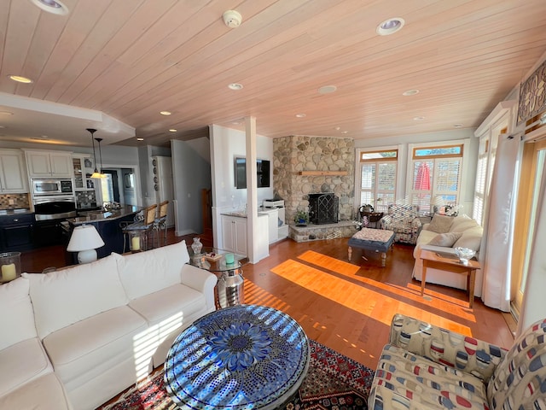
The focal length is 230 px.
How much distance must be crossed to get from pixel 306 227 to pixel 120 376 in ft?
14.7

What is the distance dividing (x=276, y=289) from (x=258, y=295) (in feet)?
1.01

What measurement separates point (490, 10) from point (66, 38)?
110 inches

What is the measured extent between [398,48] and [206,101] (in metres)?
2.21

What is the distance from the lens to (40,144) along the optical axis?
557 cm

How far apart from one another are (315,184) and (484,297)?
4016 millimetres

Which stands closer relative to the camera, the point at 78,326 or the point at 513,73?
the point at 78,326

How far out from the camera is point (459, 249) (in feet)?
9.53

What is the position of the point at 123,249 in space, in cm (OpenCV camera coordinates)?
(-301, 90, 461)

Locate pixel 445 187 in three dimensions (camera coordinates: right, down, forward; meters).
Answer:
(4.10, -0.41, 5.43)

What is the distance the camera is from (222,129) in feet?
14.9

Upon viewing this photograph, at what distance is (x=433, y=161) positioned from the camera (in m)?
5.52

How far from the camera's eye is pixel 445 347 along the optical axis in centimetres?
147

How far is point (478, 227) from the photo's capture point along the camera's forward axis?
357 centimetres

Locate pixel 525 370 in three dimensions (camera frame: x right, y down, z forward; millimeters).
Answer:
(1170, 763, 1059)

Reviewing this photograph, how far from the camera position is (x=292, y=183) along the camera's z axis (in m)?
5.81

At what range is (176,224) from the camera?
20.6 feet

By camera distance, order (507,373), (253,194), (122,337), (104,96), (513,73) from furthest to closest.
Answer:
1. (253,194)
2. (104,96)
3. (513,73)
4. (122,337)
5. (507,373)

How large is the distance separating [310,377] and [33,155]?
7.11 metres

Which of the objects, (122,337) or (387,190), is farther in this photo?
(387,190)

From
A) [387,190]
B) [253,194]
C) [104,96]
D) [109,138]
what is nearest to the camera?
[104,96]

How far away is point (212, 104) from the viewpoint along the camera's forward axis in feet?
10.3

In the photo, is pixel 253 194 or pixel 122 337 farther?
pixel 253 194
